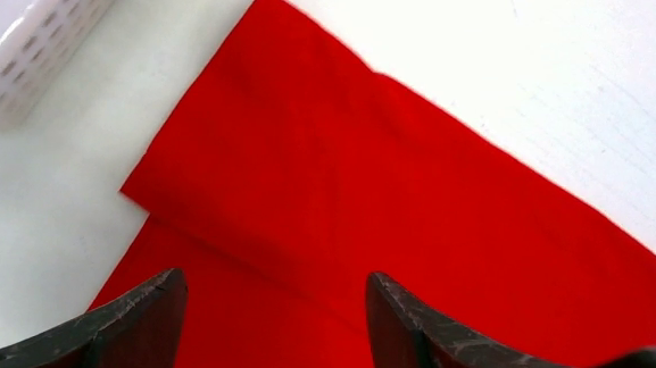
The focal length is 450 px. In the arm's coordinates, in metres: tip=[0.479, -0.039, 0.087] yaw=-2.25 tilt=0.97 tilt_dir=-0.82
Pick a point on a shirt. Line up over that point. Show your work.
Shirt: pixel (389, 182)
Going straight down, the gripper lands at: (250, 275)
Offset right in the picture ≈ 0.070 m
Offset up in the picture ≈ 0.047 m
Picture right, in the arm's axes = (cos(yaw), sin(yaw)) = (cos(-2.25), sin(-2.25)) = (-0.628, -0.778)
Picture up, in the arm's axes = (-sin(yaw), cos(yaw)) = (0.778, -0.628)
Move = offset right × picture right + offset up × picture up = 0.070 × (-0.628, -0.778) + 0.047 × (0.778, -0.628) = (-0.007, -0.084) m
New position = tip + move = (0.479, -0.039) + (-0.007, -0.084) = (0.472, -0.123) m
Distance to move = √((-0.007)² + (-0.084)²) = 0.084 m
Lined up before the move (within 0.02 m)? 0.084 ≥ 0.02, so no
